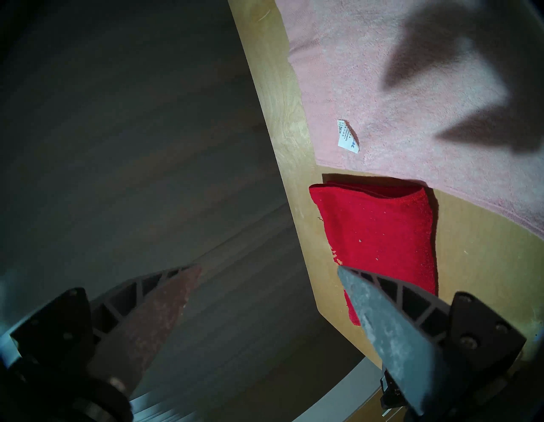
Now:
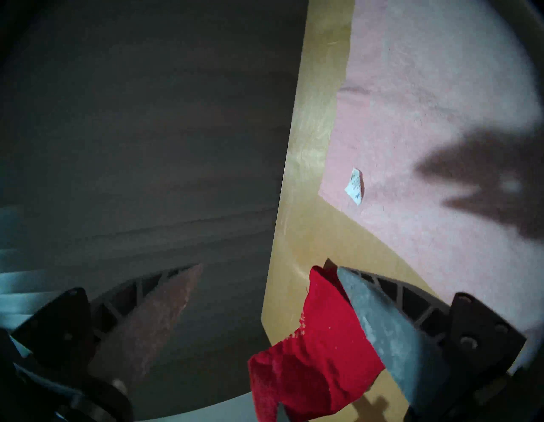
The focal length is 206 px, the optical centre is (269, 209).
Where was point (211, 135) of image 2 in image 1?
[199, 160]
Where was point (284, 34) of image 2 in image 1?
[223, 38]
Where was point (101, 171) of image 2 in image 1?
[114, 236]
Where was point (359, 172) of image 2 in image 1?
[344, 121]
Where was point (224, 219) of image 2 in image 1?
[244, 232]
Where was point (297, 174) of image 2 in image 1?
[289, 156]
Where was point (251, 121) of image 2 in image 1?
[229, 131]
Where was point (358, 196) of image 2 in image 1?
[354, 144]
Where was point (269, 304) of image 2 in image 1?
[319, 293]
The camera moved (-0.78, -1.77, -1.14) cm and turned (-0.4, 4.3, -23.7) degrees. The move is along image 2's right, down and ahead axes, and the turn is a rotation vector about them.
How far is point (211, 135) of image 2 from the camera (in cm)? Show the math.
Match in image 1: (199, 160)
Lens distortion: small
With the camera's turn undone = (199, 160) rotated by (0.4, -4.3, 23.7) degrees = (208, 129)
Disparity in y = 129 - 135 = -6 px, too small to triangulate
Depth by eye: about 86.1 cm
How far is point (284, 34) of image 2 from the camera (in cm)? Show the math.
Match in image 1: (223, 38)
Lens distortion: too large to triangulate
Depth by eye: about 73.0 cm
